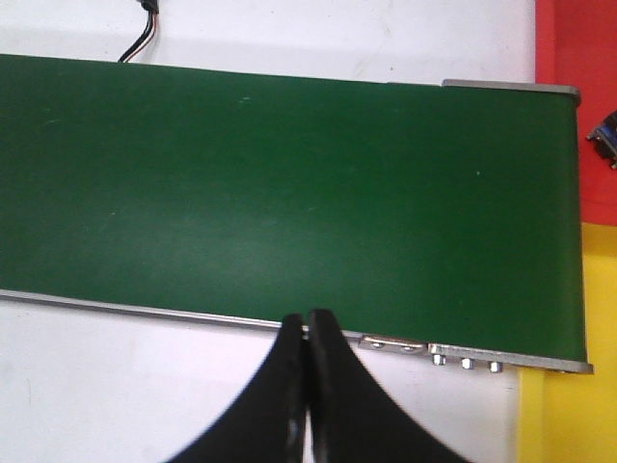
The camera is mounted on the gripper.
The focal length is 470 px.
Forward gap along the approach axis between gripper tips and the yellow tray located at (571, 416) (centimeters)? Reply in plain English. That'd be 13.1 cm.
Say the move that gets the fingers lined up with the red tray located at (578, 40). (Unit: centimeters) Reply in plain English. Shift 20.5 cm to the right and 7.2 cm up.
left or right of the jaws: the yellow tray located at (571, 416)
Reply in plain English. Right, that's it.
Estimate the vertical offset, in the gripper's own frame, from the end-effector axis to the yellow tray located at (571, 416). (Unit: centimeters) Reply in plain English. Looks like 14.0 cm down.
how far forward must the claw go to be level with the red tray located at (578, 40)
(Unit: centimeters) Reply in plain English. 29.7 cm or so.
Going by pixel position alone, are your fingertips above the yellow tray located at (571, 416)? Yes.
